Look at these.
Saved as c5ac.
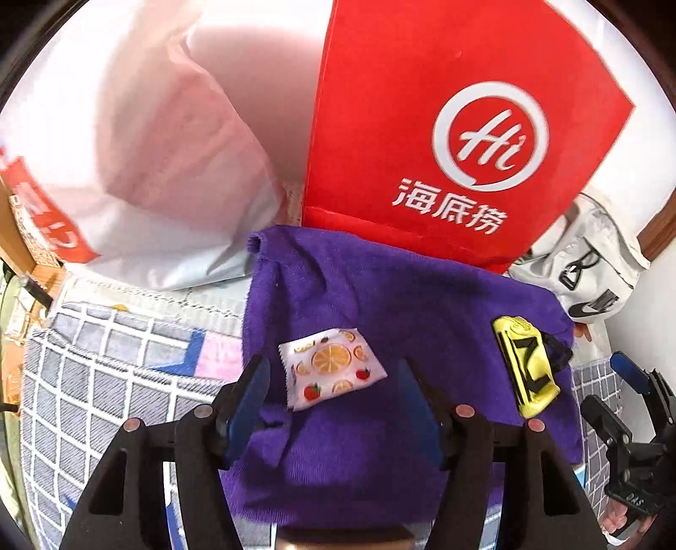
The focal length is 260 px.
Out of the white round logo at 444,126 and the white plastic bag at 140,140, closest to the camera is the white plastic bag.
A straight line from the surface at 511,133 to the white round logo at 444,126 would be 4.7 centimetres long.
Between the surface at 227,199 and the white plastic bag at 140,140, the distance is 7.8 centimetres.
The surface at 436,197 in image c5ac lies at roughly 17.1 centimetres from the camera.
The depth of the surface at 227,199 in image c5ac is 14.8 centimetres.
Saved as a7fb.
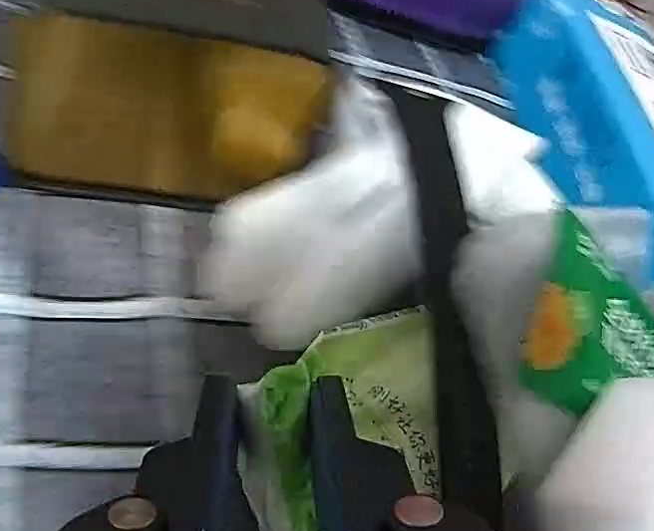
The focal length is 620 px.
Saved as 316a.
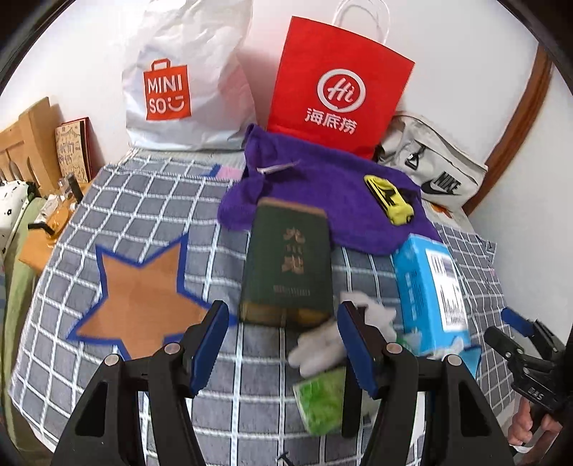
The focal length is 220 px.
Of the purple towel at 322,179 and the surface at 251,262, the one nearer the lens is the surface at 251,262.
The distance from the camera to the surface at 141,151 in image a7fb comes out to 15.3 centimetres.
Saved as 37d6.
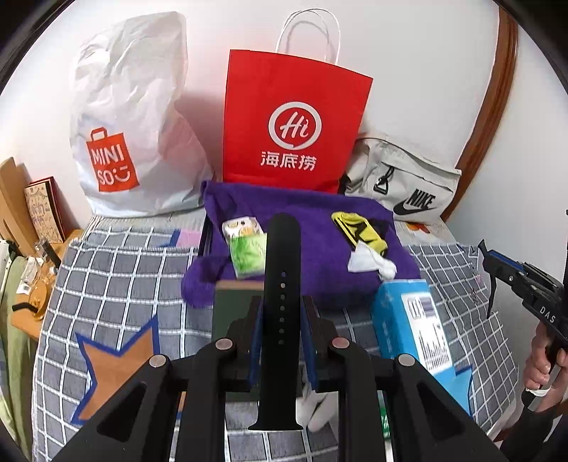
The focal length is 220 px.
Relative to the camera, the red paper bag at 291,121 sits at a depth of 30.3 centimetres.
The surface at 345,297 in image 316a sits 21.5 centimetres from the camera.
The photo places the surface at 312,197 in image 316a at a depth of 33.7 centimetres.
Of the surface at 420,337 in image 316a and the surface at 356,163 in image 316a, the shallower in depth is the surface at 420,337 in image 316a.
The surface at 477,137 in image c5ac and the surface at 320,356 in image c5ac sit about 18.5 centimetres from each other.
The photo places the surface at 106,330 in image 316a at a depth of 16.2 centimetres.
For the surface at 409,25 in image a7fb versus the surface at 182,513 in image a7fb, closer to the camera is the surface at 182,513 in image a7fb.
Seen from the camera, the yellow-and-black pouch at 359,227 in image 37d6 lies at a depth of 38.0 centimetres.
